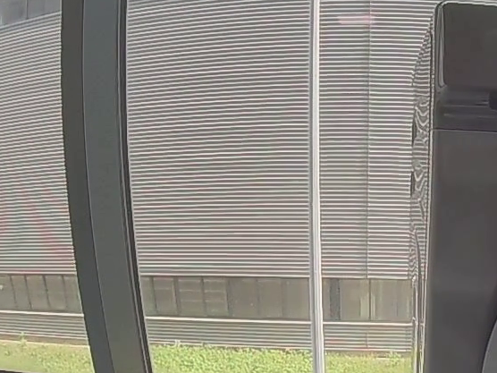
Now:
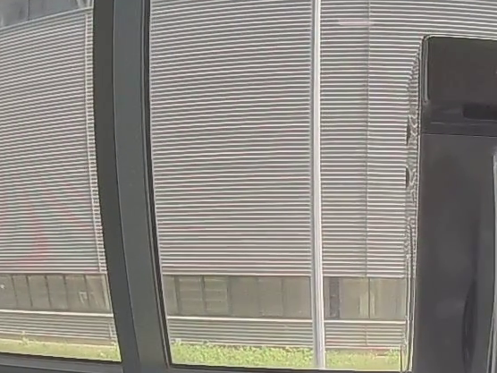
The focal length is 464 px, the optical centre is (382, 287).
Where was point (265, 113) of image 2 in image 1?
[262, 113]
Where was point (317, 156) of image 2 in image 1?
[317, 156]
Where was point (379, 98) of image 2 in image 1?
[381, 98]
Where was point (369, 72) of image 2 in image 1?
[370, 72]
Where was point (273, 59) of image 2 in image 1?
[272, 59]
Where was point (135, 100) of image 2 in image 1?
[111, 96]
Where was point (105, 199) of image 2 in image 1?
[77, 205]
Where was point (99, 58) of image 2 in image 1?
[70, 49]
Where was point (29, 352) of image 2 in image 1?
[6, 368]
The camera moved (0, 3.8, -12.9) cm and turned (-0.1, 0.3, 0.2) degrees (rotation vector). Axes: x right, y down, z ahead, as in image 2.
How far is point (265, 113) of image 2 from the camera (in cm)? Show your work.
In image 1: (262, 113)
Lens distortion: too large to triangulate
Depth by eye ≈ 117.2 cm
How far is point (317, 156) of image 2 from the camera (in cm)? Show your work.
In image 1: (317, 156)
Lens distortion: small
With the camera's turn undone = (317, 156) rotated by (0.1, -0.3, -0.2) degrees = (314, 155)
Parallax in x = 314 − 317 = -3 px, too small to triangulate
Depth by eye ≈ 119.9 cm
